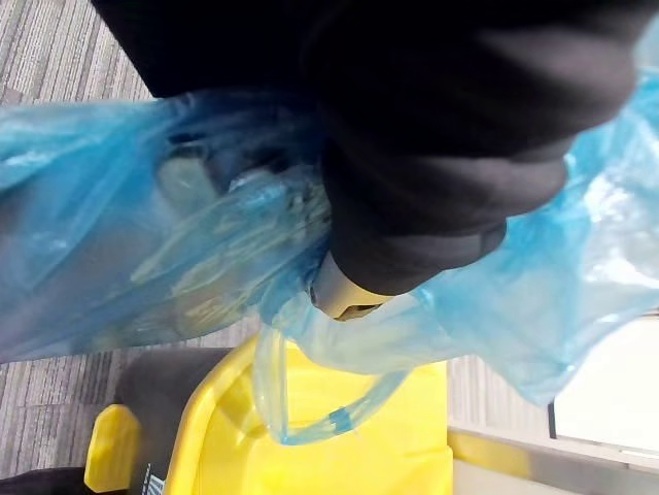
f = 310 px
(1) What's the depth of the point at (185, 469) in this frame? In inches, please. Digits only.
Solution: 7.3
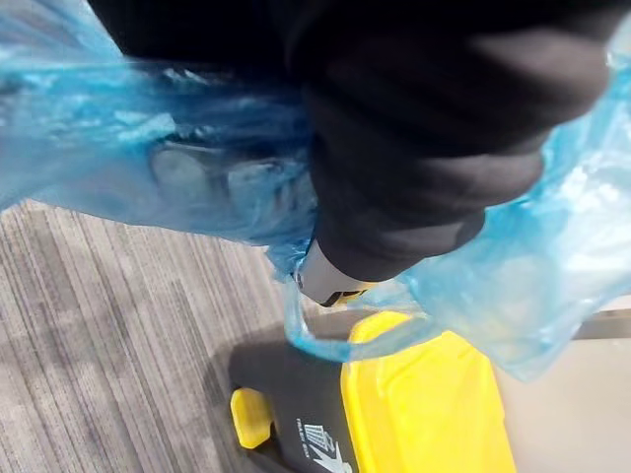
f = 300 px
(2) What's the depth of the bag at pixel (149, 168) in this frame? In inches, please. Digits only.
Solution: 3.5
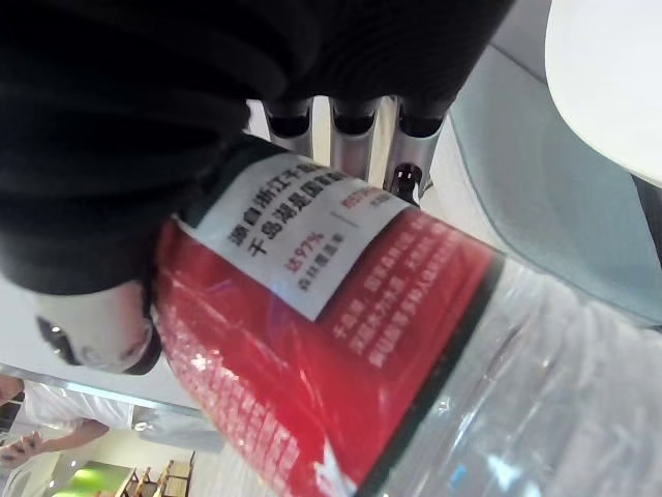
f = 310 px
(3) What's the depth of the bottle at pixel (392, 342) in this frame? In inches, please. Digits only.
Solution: 2.3
